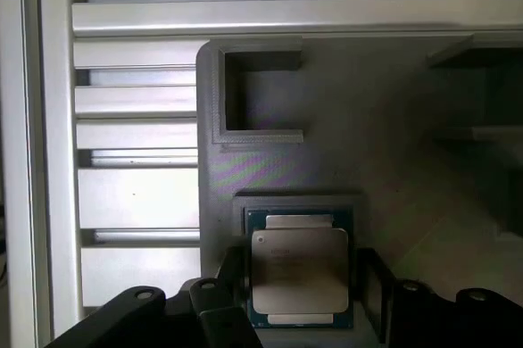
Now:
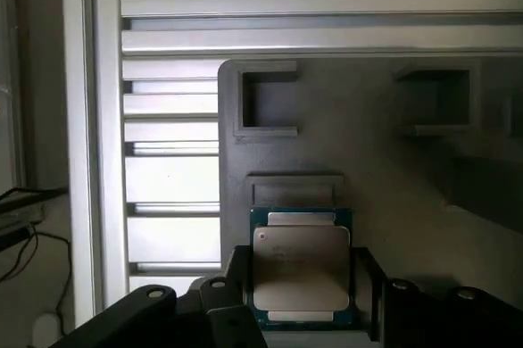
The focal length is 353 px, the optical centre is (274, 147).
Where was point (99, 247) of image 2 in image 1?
[45, 286]
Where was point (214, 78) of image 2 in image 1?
[192, 66]
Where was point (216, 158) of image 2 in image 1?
[195, 170]
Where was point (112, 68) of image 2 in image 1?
[60, 52]
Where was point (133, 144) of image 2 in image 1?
[89, 152]
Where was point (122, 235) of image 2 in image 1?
[75, 270]
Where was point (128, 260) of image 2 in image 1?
[83, 303]
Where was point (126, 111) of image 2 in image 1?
[78, 110]
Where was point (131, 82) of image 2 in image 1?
[87, 71]
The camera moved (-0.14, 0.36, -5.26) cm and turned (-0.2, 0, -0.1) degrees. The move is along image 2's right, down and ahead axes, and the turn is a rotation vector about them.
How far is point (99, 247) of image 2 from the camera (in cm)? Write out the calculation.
In image 1: (45, 286)
Lens distortion: small
Without the rotation = (45, 286) rotated by (0.2, 0, 0.1) degrees = (45, 284)
Parallax in x = 45 - 99 = -54 px
Pixels from centre = 45 - 274 = -229 px
Depth = (focal length * move right - pixels from centre * move ahead) / parallax = (353 * (-0.14) - (-229) * (-5.26)) / (-54) = (-49.42 - 1204.54) / (-54) = -1253.96 / (-54) = 23.2 cm
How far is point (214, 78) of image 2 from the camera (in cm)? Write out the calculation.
In image 1: (192, 66)
Lens distortion: small
Without the rotation = (192, 66) rotated by (0.2, 0, 0.1) degrees = (192, 65)
Parallax in x = 192 - 214 = -22 px
Pixels from centre = 192 - 274 = -82 px
Depth = (focal length * move right - pixels from centre * move ahead) / parallax = (353 * (-0.14) - (-82) * (-5.26)) / (-22) = (-49.42 - 431.32) / (-22) = -480.74 / (-22) = 21.9 cm
